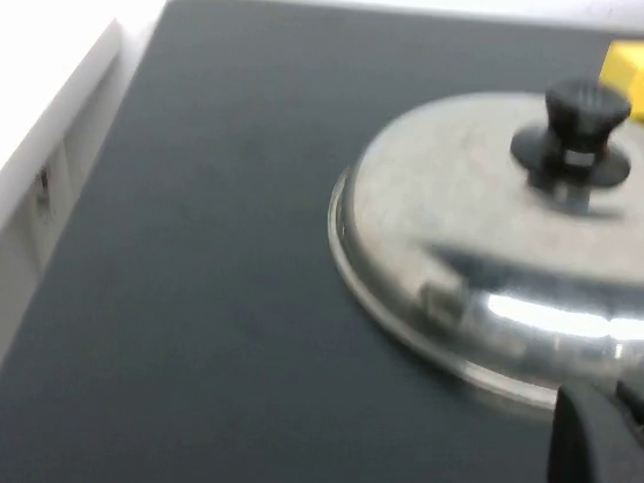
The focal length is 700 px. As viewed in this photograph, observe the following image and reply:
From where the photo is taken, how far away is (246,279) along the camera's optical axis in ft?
0.996

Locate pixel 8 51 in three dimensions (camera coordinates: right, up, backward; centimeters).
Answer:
(-24.0, 14.6, -54.9)

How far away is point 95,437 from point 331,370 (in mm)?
86

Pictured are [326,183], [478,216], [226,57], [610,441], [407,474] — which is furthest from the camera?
[226,57]

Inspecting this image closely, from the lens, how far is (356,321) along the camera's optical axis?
0.288m

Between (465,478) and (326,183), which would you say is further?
(326,183)

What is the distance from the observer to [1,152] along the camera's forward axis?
43.6 cm

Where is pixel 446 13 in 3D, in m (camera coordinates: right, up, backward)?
(0.106, 0.195, -0.602)

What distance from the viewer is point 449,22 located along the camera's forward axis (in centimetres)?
58.4

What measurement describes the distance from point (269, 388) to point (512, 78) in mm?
339

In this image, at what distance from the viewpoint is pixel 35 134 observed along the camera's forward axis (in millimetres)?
469

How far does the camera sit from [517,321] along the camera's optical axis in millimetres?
263

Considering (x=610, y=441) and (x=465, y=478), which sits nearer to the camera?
(x=610, y=441)

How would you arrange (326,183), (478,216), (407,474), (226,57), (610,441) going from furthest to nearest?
(226,57) → (326,183) → (478,216) → (407,474) → (610,441)

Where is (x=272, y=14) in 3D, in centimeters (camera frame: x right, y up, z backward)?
(-3.9, 18.0, -56.1)

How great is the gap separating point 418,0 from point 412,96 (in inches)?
6.85

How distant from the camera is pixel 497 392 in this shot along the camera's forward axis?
0.263 m

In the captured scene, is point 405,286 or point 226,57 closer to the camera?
point 405,286

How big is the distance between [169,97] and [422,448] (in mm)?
281

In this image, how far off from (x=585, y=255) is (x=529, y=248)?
2.1cm

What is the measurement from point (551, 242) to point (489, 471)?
0.096 m

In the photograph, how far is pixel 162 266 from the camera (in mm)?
305

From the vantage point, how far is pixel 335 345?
0.276 m
